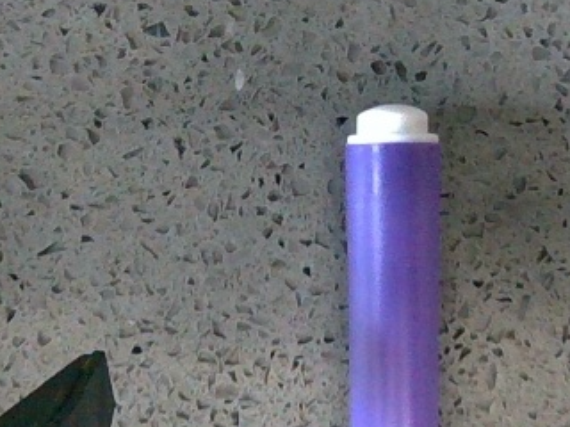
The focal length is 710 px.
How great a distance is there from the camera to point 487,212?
0.13m

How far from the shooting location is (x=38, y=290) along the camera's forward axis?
5.12 inches

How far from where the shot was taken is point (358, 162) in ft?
0.38

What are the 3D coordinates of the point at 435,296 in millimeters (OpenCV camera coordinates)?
(26, 14, 119)

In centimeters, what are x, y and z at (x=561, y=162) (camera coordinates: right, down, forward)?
(5.0, -0.9, 12.5)

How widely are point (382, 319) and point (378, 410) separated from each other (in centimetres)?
1.5

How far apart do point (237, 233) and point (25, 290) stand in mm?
40

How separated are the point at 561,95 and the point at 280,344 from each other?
6.7cm

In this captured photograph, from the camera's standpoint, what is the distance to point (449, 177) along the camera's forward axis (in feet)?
0.41

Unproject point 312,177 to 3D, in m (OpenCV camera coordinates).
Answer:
(0.005, -0.006, 0.127)

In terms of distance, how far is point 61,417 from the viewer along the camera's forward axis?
0.272ft

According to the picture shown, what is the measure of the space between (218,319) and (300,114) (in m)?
0.04

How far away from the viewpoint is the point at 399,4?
0.406 ft

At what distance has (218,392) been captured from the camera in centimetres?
13.0

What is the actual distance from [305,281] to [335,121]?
2.9cm

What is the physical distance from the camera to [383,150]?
0.11m

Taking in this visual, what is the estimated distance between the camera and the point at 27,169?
12.9cm

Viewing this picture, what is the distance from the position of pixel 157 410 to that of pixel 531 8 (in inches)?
3.88
